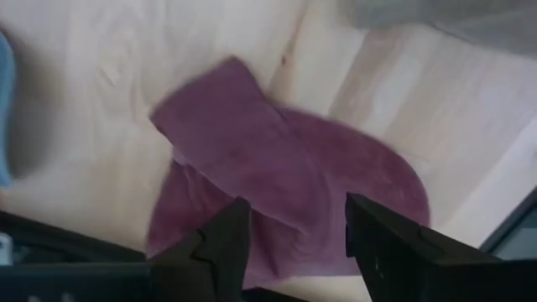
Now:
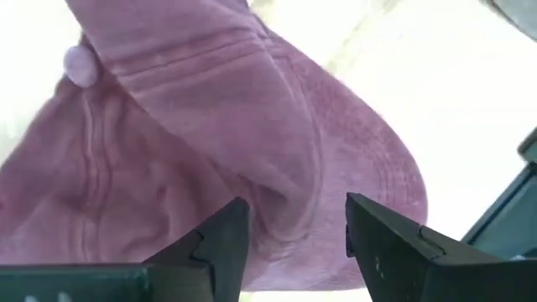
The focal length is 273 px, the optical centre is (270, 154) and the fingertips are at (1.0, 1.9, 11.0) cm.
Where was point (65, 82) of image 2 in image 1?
[174, 163]
